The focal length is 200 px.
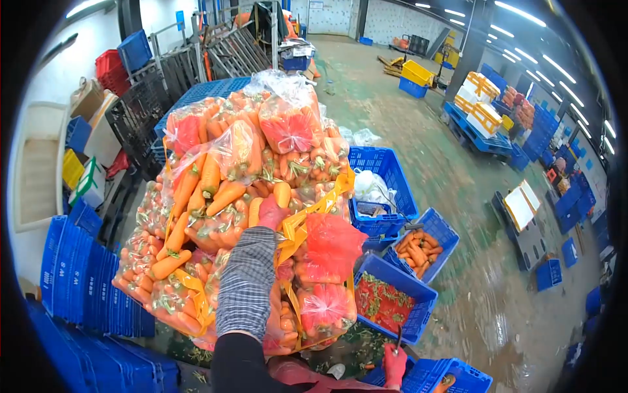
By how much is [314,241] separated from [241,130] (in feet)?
1.493

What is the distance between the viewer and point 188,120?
28.52 inches

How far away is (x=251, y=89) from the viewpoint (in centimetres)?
83.0

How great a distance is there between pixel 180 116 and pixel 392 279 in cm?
162.9

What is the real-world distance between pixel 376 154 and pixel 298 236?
104.6 centimetres

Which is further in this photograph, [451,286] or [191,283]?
[451,286]

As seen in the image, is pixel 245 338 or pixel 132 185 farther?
pixel 132 185

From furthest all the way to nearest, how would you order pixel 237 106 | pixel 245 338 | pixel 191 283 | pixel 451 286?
pixel 451 286
pixel 237 106
pixel 191 283
pixel 245 338

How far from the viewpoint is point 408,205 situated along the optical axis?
1.228 metres

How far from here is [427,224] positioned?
158.8cm

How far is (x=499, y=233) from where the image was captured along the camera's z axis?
1.806 metres

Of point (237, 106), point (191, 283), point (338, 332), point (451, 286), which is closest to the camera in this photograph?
point (191, 283)

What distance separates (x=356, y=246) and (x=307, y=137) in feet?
1.532

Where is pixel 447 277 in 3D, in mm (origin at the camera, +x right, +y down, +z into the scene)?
(1244, 726, 1476)

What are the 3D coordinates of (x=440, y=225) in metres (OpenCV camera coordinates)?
(1.073, 0.224, 1.472)

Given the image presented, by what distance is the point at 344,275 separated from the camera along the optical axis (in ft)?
2.368

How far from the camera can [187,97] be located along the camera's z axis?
179.0cm

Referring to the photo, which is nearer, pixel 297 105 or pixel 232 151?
pixel 232 151

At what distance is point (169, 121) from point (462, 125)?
12.856 ft

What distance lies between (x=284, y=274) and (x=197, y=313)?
0.389 meters

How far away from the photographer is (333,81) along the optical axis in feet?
12.567

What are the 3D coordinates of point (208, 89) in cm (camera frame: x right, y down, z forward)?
(-128.2, -132.2, 189.6)

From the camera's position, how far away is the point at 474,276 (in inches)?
57.61
